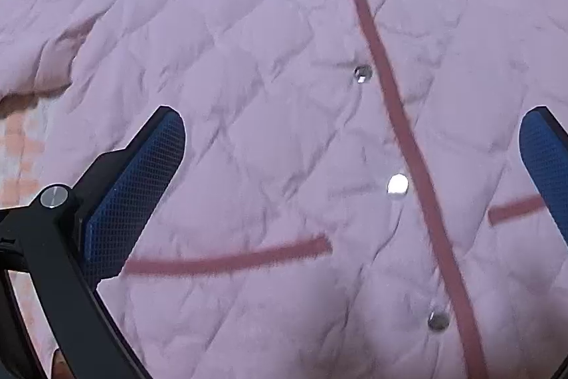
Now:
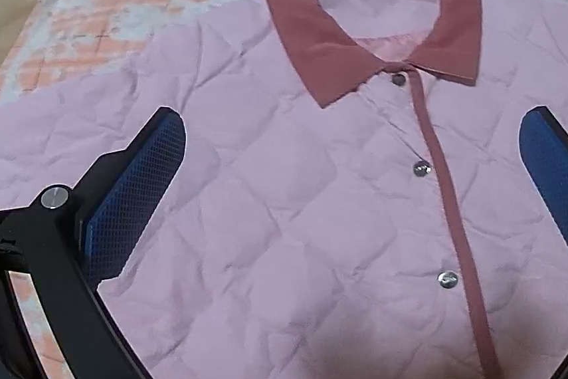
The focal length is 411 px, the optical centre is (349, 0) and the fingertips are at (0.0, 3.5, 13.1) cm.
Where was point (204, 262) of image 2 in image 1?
[146, 70]
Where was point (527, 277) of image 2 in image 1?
[443, 69]
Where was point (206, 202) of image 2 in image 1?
[154, 25]
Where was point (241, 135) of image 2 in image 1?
out of view
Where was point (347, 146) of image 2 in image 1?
out of view
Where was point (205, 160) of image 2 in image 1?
out of view
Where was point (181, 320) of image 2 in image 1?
[118, 119]
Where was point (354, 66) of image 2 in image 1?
out of view
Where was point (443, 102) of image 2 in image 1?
out of view
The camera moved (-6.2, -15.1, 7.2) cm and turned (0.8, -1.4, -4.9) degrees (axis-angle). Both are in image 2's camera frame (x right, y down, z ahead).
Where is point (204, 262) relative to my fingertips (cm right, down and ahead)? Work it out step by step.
Same point in image 1: (146, 70)
Lens distortion: too large to triangulate
Depth ≈ 25.3 cm
Right of the camera ≈ -11.1 cm
Down from the camera ≈ 20.1 cm
From the fingertips = (right, down, depth) − fingertips = (-11.1, 20.1, 25.3) − (0.0, 3.5, 13.1) = (-11.1, 16.6, 12.2) cm
Would closing now pinch that exact spot? no
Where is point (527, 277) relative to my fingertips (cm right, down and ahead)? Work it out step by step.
Same point in image 1: (443, 69)
Lens distortion: too large to triangulate
Depth ≈ 24.7 cm
Right of the camera ≈ 14.2 cm
Down from the camera ≈ 22.0 cm
From the fingertips = (right, down, depth) − fingertips = (14.2, 22.0, 24.7) − (0.0, 3.5, 13.1) = (14.2, 18.5, 11.6) cm
Would closing now pinch that exact spot? no
